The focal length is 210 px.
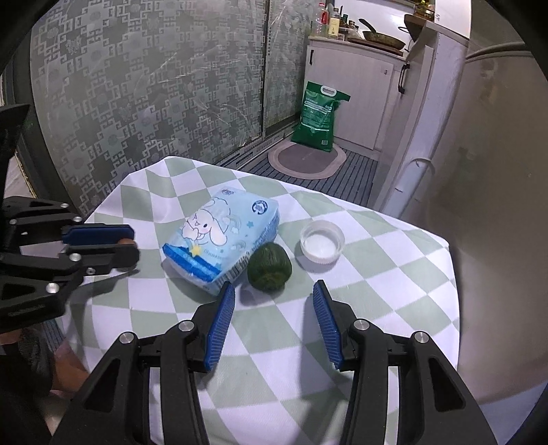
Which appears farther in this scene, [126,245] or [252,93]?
[252,93]

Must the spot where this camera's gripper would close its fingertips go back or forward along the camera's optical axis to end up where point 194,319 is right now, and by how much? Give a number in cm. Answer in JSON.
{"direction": "back", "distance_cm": 4.7}

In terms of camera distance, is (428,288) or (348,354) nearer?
(348,354)

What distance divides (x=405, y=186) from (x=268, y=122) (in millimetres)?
872

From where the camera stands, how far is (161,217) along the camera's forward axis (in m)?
0.170

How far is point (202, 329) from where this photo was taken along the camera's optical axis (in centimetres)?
7.6

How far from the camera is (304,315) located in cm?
11.5

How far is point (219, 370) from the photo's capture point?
85 mm

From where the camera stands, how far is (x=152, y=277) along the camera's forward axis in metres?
0.124

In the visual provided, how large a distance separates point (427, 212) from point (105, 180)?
2.383 ft

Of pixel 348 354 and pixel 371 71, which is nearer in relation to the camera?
pixel 348 354

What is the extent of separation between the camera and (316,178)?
1.004 meters

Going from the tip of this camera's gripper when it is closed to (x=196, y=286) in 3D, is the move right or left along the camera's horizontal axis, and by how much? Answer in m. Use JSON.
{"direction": "left", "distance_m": 0.051}

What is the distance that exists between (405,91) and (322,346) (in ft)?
2.671

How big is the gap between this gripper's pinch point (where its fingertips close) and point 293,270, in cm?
1.7

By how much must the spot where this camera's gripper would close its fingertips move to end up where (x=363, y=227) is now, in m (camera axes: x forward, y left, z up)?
(0.025, -0.069, 0.039)

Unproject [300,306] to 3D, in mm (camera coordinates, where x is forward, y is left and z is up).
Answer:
(119, -16, -45)

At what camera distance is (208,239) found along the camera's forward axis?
13.3 centimetres

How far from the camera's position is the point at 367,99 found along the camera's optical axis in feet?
3.194

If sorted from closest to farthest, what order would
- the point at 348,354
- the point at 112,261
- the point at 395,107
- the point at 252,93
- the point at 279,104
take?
the point at 348,354
the point at 112,261
the point at 252,93
the point at 395,107
the point at 279,104

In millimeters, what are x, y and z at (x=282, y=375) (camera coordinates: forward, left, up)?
(87, -4, -73)

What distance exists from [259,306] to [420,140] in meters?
0.445

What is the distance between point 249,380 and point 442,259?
0.550 ft

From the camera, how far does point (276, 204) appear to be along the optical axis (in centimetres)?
14.6

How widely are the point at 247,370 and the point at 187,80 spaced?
706 mm

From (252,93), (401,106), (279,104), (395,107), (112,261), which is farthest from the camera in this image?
(279,104)

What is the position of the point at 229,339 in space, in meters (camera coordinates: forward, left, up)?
(0.101, 0.023, -0.058)
